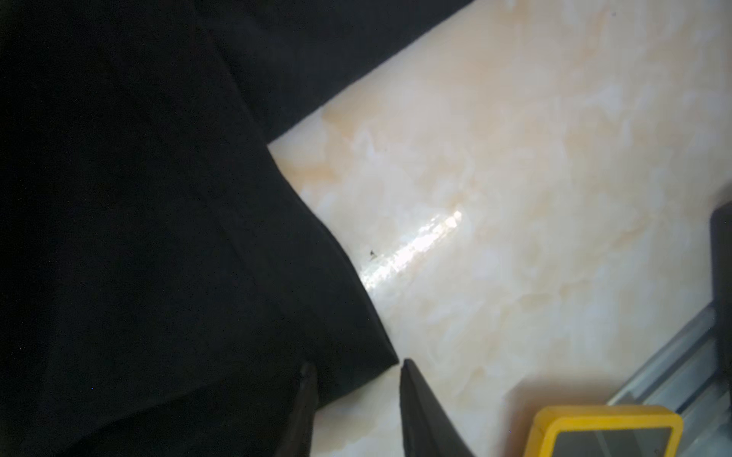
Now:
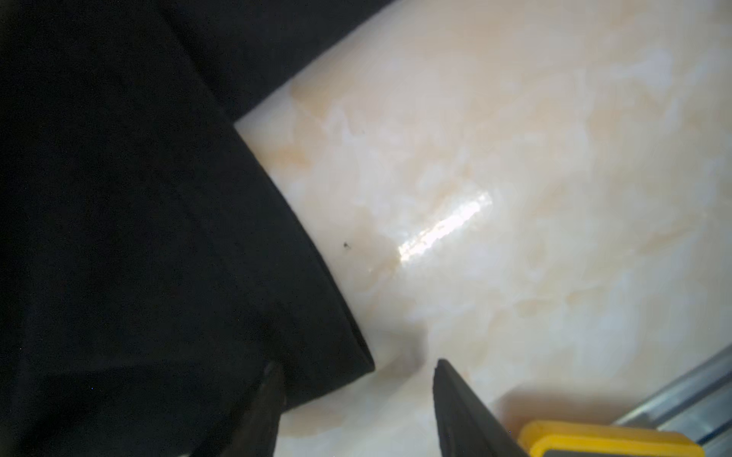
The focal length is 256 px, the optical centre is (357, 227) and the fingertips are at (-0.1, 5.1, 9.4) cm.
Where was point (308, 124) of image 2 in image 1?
[338, 143]
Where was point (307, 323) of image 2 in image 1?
[336, 332]
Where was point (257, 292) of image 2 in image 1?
[287, 301]
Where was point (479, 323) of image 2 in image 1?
[490, 319]
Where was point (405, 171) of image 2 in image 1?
[423, 184]
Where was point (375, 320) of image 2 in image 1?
[400, 322]
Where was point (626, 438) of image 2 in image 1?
[621, 414]
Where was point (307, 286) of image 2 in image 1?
[336, 295]
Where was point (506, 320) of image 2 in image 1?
[512, 315]
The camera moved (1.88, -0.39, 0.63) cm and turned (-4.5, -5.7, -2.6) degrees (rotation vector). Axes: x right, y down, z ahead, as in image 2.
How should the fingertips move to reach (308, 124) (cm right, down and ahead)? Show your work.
Same point in image 1: (338, 143)
Lens distortion: small
Without the rotation = (338, 143) rotated by (4.5, 5.7, 2.6) degrees = (368, 120)
Shift in x = 368 - 308 = 60 px
Pixels from centre = 368 - 357 = 11 px
Depth = (focal length × move right - pixels from centre × move ahead) / shift = (256 × 1.88 - 11 × 0.63) / 60 = (481.28 - 6.93) / 60 = 474.35 / 60 = 7.9 cm
Right of the camera ≈ -1.5 cm
Down from the camera ≈ -3.0 cm
From the fingertips = (right, down, depth) - fingertips = (-1.5, -3.0, 7.9) - (-0.1, 5.1, 9.4) = (-1.4, -8.1, -1.5) cm
Between the fingers? no
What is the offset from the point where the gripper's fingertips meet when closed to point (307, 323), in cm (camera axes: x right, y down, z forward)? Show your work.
Same point in image 1: (336, 332)
Lens distortion: small
Without the rotation = (336, 332) rotated by (4.5, 5.7, 2.6) degrees = (358, 308)
Shift in x = 358 - 307 = 51 px
Pixels from centre = 358 - 357 = 1 px
Depth = (focal length × move right - pixels from centre × move ahead) / shift = (256 × 1.88 - 1 × 0.63) / 51 = (481.28 - 0.63) / 51 = 480.65 / 51 = 9.4 cm
Right of the camera ≈ -1.8 cm
Down from the camera ≈ 3.3 cm
From the fingertips = (right, down, depth) - fingertips = (-1.8, 3.3, 9.4) - (-0.1, 5.1, 9.4) = (-1.7, -1.8, 0.0) cm
Between the fingers? maybe
